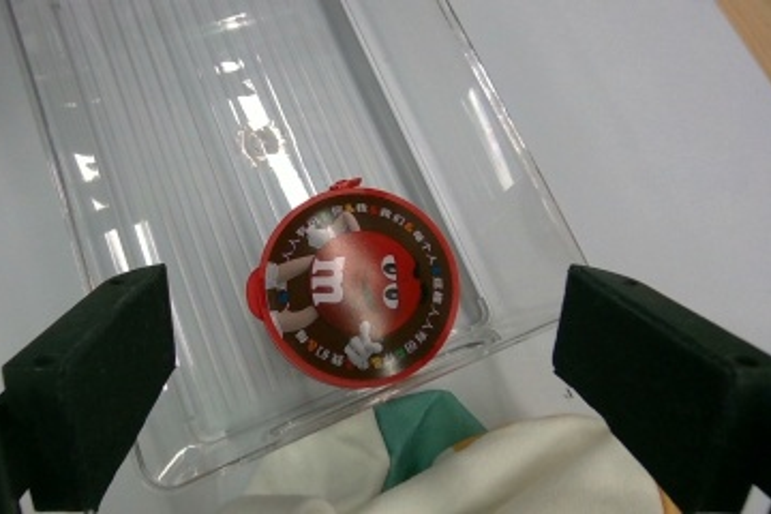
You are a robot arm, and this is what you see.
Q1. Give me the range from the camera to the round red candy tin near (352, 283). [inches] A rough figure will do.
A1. 6 in.

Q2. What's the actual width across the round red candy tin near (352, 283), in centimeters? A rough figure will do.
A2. 6 cm.

